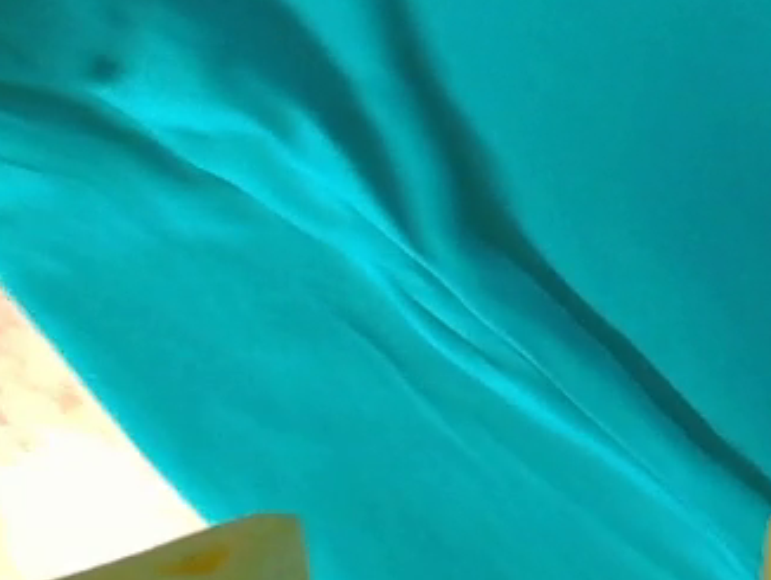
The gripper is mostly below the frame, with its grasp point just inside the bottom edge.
The remaining forward travel before the fingers are even with the cloth located at (568, 110) is 5.4 inches.
The horizontal offset in the image from the tool tip to the cloth located at (568, 110) is 0.4 inches right.
